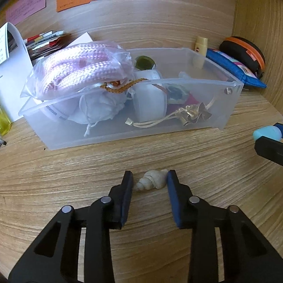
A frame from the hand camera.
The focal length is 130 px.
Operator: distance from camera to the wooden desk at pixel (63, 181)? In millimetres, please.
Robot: 131mm
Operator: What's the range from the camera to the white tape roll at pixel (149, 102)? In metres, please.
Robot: 0.126m
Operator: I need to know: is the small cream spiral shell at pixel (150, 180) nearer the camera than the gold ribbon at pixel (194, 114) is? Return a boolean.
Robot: true
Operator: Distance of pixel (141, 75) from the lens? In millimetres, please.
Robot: 135mm
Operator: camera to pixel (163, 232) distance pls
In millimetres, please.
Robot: 97mm
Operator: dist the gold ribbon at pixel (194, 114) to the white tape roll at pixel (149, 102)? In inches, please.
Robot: 2.4in
